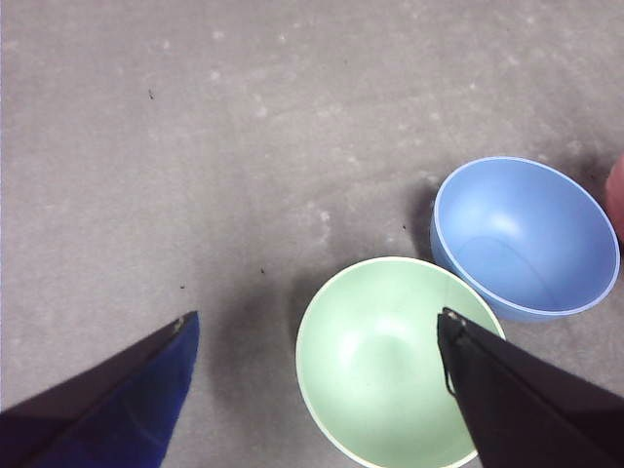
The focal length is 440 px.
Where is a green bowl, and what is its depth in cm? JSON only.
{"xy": [369, 363], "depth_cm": 36.8}
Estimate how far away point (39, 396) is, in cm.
8.5
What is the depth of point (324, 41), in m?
0.571
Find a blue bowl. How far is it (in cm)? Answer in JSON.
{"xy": [519, 229], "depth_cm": 42.4}
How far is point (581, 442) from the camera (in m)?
0.072
